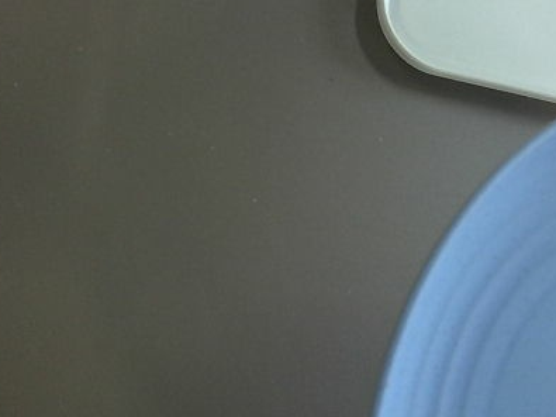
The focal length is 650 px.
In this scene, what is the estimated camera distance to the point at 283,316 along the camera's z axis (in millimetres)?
261

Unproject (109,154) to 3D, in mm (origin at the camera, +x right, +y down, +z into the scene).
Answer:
(-65, -21, 256)

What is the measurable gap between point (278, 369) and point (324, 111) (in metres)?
0.11

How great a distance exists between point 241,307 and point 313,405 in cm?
4.7

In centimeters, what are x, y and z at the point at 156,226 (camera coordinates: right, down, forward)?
(-4.6, 0.7, 25.6)

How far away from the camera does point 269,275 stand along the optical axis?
10.33 inches

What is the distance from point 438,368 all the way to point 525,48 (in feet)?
0.64

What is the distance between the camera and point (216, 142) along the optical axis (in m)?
0.27

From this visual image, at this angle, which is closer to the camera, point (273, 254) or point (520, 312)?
point (520, 312)

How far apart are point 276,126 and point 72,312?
0.349 ft

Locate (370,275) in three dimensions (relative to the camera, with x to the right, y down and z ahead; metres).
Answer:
(0.039, 0.028, 0.271)

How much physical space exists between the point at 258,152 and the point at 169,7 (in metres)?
0.07

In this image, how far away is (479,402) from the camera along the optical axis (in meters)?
0.18

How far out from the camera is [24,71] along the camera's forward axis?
9.99 inches

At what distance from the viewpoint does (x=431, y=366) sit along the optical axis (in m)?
0.17

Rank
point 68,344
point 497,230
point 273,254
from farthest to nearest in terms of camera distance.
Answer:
point 273,254, point 68,344, point 497,230

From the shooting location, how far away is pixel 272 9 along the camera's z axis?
280mm

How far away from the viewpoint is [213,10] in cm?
27.4

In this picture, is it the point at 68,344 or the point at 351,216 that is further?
the point at 351,216

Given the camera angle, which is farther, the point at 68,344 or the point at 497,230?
the point at 68,344

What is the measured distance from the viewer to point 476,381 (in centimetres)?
17.6

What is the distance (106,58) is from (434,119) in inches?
5.60

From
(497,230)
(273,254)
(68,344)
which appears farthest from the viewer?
(273,254)
